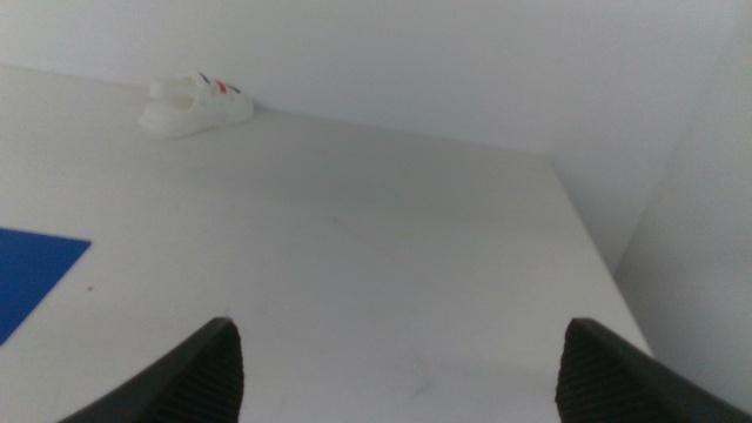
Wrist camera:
The overall length of the white shoe at (196, 105) works out to 10.3 cm.
From the image, the width of the white shoe at (196, 105) is estimated at 5.7 cm.
